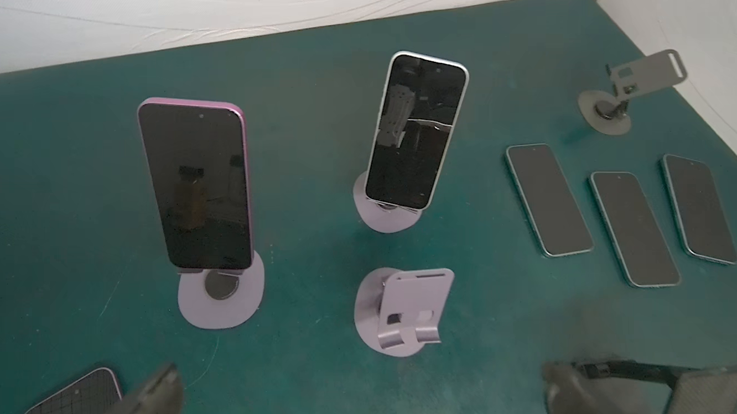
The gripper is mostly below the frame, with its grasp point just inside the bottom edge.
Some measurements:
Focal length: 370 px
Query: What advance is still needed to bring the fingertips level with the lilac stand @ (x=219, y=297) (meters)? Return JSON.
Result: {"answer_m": 0.215}
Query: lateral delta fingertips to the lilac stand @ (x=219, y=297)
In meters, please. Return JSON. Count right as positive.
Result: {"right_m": -0.141}
